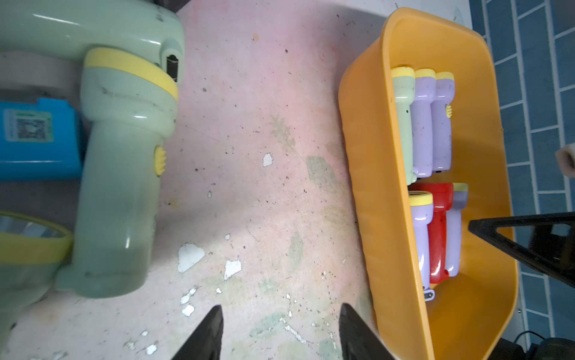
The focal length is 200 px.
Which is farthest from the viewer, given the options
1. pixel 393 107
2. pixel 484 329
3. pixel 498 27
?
pixel 498 27

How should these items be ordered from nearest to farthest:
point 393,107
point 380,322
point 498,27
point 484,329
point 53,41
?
point 53,41 → point 393,107 → point 380,322 → point 484,329 → point 498,27

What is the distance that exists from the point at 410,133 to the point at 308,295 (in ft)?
0.662

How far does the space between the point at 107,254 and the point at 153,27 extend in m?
0.120

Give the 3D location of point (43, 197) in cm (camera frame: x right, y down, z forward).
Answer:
(-13.9, 0.3, 11.8)

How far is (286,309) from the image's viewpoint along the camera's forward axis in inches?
7.57

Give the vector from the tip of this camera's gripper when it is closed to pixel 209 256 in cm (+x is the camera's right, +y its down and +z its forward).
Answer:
(-5.7, -0.2, 6.5)

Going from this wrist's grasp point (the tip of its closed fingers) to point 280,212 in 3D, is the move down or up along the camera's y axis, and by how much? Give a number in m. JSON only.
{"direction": "up", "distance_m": 0.032}

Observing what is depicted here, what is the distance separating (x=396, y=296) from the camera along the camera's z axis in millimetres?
196

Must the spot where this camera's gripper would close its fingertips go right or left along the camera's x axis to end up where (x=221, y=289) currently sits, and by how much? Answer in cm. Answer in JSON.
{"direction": "left", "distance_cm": 4.9}

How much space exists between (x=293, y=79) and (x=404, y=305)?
230 mm

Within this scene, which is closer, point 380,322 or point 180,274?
point 180,274

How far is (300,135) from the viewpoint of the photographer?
20.5cm

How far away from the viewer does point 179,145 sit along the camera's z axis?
15.3 centimetres

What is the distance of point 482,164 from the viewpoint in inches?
11.61

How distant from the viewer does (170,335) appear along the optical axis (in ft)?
0.481

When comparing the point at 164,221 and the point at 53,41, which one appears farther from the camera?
the point at 164,221

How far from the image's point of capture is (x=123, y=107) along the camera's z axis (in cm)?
10.3

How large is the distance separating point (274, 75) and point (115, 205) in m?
0.162

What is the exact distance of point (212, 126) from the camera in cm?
16.4

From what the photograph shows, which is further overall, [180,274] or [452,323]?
[452,323]

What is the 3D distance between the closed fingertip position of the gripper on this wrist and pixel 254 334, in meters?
0.107

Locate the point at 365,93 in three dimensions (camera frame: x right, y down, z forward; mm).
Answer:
(76, -83, 181)

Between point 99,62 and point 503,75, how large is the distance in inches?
27.62

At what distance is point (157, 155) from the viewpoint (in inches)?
4.75

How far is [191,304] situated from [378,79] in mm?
222

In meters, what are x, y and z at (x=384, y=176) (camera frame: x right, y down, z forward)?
(0.092, -0.013, 0.180)
